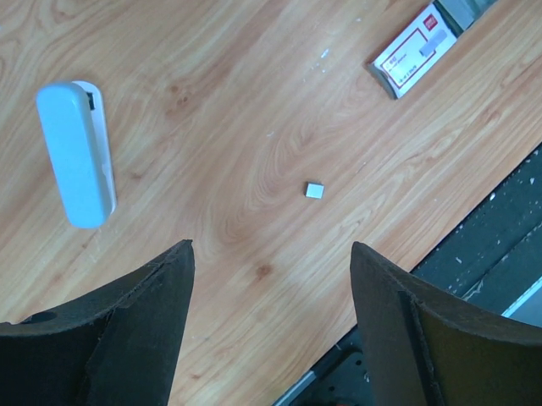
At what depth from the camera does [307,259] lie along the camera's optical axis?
34.7 centimetres

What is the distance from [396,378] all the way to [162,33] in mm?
280

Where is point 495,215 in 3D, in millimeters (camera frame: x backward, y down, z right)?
(-363, 12, 226)

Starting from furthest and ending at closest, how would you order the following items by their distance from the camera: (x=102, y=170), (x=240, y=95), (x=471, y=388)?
(x=240, y=95) > (x=102, y=170) > (x=471, y=388)

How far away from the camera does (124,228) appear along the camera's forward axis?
0.31 meters

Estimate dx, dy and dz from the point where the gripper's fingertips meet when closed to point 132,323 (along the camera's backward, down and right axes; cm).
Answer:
(6.7, 0.8, -3.1)

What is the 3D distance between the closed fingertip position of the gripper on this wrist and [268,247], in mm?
190

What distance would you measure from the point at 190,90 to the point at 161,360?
0.769 ft

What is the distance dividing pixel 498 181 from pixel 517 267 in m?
0.10

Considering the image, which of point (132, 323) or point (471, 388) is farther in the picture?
point (132, 323)

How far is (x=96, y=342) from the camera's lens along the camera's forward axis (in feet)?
0.22

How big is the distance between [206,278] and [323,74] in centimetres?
20.7

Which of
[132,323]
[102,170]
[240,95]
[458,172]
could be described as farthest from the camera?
[458,172]

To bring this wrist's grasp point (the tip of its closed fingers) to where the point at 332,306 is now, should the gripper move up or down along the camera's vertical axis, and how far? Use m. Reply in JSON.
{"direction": "down", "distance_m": 0.085}

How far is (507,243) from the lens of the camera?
371 millimetres

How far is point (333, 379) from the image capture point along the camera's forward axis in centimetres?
38.0

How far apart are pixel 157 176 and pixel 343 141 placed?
163mm

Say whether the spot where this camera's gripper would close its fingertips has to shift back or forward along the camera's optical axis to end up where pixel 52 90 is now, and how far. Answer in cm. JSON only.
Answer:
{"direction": "forward", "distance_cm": 8.0}

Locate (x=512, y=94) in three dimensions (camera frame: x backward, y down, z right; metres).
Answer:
(-0.334, -0.101, 0.224)

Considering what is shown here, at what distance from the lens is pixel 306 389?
385 mm

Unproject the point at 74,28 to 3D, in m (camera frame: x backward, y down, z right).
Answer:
(-0.270, -0.129, -0.145)

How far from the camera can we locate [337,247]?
0.35m

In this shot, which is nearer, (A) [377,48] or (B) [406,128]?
(A) [377,48]

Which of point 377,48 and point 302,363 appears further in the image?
point 302,363

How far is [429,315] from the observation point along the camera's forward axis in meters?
0.08

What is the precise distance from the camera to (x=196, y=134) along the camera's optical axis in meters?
0.30

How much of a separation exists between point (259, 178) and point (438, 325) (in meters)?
0.26
